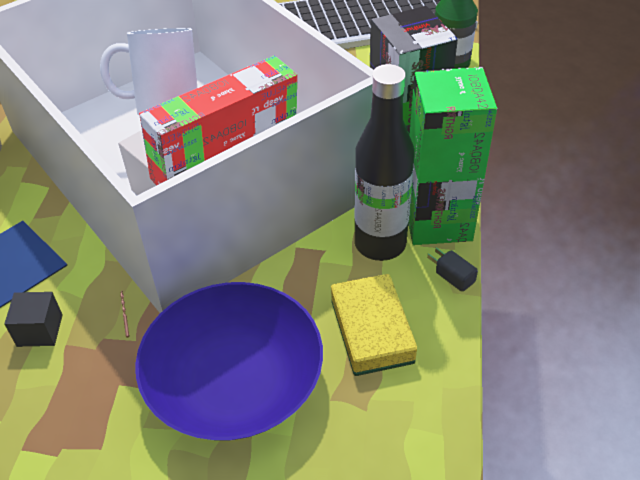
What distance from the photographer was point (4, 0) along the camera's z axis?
126.6 cm

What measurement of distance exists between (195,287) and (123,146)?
0.638 feet

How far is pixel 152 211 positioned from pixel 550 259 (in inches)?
49.30

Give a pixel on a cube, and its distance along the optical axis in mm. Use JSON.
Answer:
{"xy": [33, 319], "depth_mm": 780}

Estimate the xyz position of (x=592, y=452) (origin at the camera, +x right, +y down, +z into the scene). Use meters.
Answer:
(0.508, 0.396, 1.452)

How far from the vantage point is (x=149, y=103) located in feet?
3.005

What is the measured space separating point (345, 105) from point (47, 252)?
38.0cm

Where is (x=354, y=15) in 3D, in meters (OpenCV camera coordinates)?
(0.052, -0.340, 1.180)

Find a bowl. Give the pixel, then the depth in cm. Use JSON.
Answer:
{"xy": [229, 361], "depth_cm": 78.4}

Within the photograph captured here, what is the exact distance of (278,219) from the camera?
0.850 metres

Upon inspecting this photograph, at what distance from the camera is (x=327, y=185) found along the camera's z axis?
87.0cm

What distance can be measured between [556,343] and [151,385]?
1.095 m

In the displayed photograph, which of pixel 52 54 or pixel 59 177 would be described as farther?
pixel 52 54

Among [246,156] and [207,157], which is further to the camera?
[207,157]

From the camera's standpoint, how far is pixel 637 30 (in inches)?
93.45

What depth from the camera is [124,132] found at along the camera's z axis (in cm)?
103.0

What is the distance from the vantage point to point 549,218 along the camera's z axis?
1.856m

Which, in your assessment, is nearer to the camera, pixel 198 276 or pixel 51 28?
pixel 198 276

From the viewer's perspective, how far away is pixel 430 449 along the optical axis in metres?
0.719
